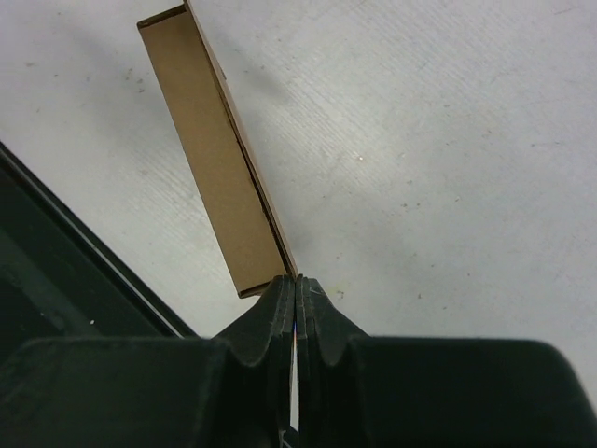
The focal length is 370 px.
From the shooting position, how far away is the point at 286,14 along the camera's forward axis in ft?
0.937

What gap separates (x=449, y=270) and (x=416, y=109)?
0.125 m

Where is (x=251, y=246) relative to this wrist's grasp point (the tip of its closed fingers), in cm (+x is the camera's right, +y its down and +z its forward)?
(-1.6, -0.8, 0.8)

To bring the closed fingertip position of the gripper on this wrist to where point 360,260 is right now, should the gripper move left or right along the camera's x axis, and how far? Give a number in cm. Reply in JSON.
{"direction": "right", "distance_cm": 5.3}

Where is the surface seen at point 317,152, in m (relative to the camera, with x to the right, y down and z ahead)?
(0.016, -0.055, 0.287)

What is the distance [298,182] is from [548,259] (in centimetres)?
19.8

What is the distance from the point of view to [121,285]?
0.302m

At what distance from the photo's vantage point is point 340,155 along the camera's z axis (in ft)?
0.936

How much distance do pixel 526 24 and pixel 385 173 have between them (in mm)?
151

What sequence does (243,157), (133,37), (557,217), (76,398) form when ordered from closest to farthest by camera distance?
(76,398) < (243,157) < (557,217) < (133,37)

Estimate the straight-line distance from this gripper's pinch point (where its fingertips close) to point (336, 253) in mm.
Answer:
143

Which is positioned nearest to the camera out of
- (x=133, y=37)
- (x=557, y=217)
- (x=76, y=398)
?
(x=76, y=398)

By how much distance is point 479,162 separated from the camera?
27.7cm

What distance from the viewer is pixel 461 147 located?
278mm

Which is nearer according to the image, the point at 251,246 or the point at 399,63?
the point at 251,246

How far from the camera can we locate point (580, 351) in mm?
275

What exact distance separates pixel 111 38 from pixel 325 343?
1.061ft

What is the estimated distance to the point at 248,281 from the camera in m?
0.158

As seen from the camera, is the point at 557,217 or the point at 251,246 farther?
the point at 557,217

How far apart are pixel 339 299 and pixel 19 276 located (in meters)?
0.269

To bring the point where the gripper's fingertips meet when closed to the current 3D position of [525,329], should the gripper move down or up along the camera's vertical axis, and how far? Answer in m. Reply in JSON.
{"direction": "down", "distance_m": 0.063}

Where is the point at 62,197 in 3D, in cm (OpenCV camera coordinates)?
(-19.5, -2.1, 30.4)

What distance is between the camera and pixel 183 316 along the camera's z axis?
298mm

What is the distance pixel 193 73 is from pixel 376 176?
168 mm

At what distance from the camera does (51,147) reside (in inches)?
11.96

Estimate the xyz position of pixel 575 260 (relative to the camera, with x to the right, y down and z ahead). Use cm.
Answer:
(21.0, 2.9, 27.4)
